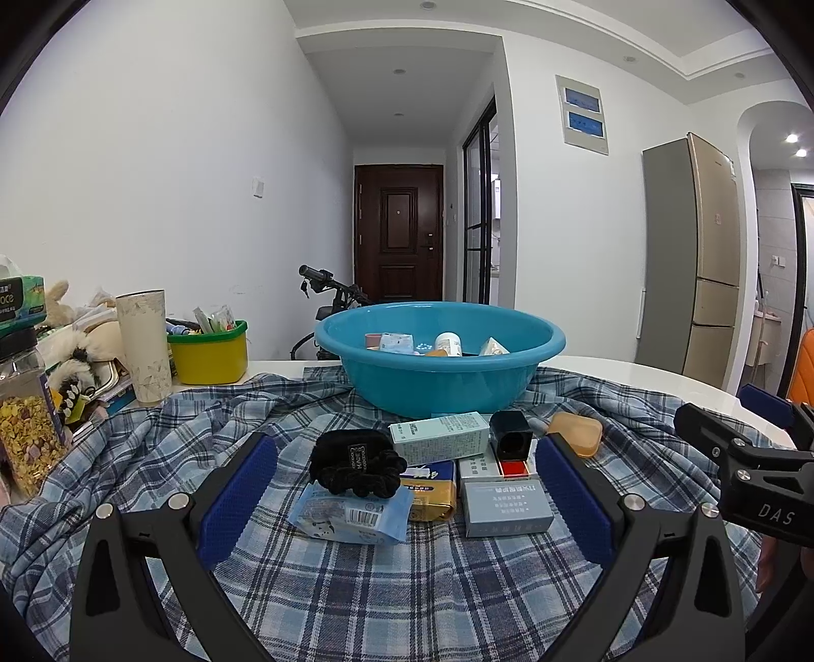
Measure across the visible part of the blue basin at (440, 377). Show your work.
Actual span ≈ 24.2 cm
Edges: (341, 362), (554, 356)
Span in pixels = √((554 - 341)² + (362 - 356)²) = 213 px
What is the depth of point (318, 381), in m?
0.47
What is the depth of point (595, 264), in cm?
152.5
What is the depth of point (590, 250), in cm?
150.3
